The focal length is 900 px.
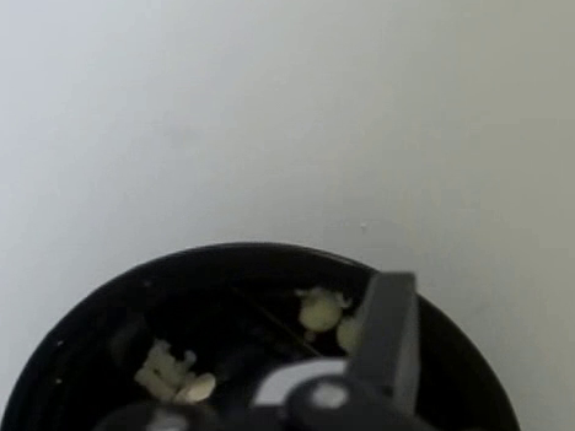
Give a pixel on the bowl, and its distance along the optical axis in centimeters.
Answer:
[31, 408], 33.2 centimeters

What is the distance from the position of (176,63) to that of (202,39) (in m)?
0.01

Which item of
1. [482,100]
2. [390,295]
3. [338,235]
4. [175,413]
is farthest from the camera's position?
[338,235]

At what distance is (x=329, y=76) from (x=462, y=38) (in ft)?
0.17

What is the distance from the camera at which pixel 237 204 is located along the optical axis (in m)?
0.36

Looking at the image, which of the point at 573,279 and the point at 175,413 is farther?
the point at 573,279

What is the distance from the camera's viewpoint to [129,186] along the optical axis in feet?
1.19

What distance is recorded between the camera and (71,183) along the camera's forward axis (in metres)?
0.37

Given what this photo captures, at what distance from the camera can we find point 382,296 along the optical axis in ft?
0.47

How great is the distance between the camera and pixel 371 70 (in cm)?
33.5

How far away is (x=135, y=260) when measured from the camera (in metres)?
0.37

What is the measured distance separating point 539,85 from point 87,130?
0.558 feet

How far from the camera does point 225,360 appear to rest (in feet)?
1.12

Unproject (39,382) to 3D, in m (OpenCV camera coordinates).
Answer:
(-0.080, 0.056, 0.329)

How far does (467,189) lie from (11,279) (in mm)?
179

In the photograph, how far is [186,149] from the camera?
1.167 ft

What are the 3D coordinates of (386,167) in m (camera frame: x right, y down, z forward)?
(0.037, -0.018, 0.342)

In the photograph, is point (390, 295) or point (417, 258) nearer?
point (390, 295)
